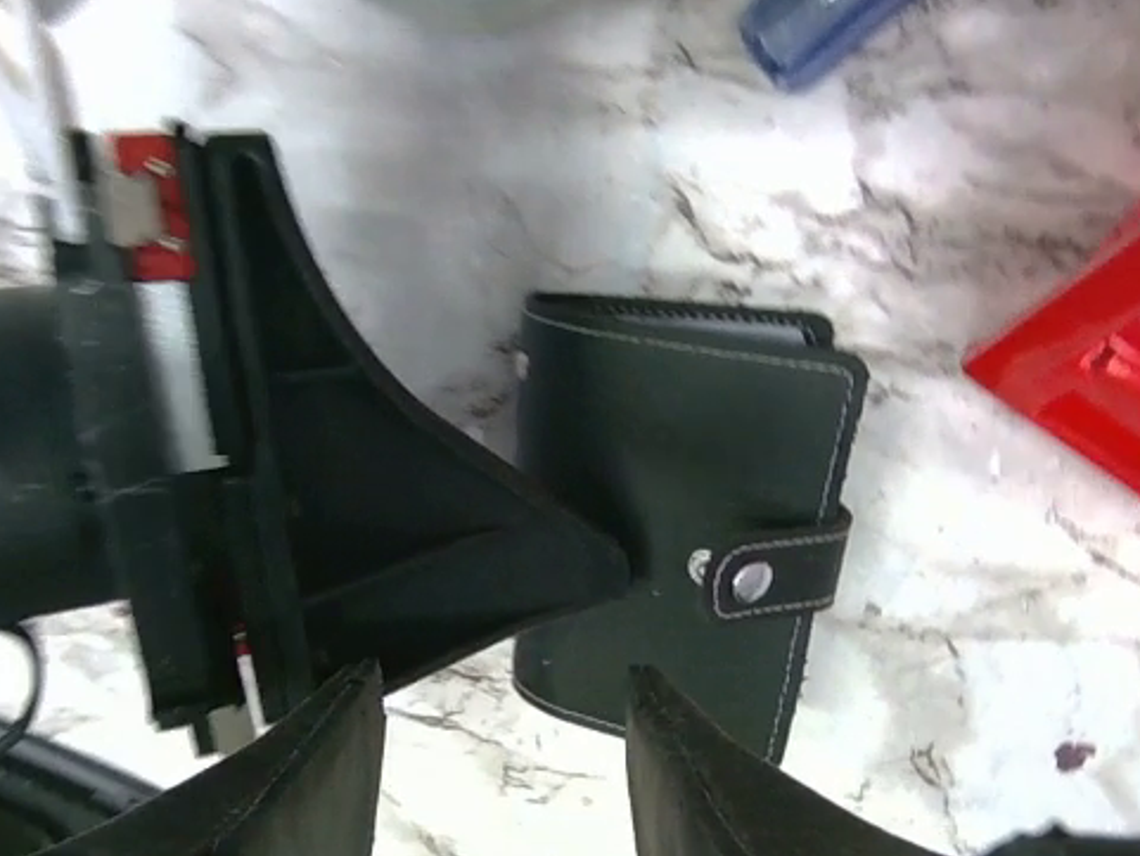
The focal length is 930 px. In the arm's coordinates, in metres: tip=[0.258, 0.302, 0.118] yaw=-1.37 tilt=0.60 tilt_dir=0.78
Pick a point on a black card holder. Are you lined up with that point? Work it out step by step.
Black card holder: at (690, 428)
Spot straight below the gripper: (613, 555)
Gap right in the image ≈ 0.013 m
Gap up in the image ≈ 0.026 m
Image right, in the arm's axes = (cos(yaw), sin(yaw)) = (cos(-1.37), sin(-1.37)) = (0.199, -0.980)
Image up, in the arm's axes = (-sin(yaw), cos(yaw)) = (0.980, 0.199)
Move = gap right · image right + gap up · image up = 0.013 · (0.199, -0.980) + 0.026 · (0.980, 0.199) = (0.028, -0.008) m
New position = tip + move = (0.258, 0.302) + (0.028, -0.008) = (0.286, 0.294) m
Length of the move = √(0.028² + (-0.008)²) = 0.029 m
Lined up (within 0.02 m)? 0.029 ≥ 0.02, so no
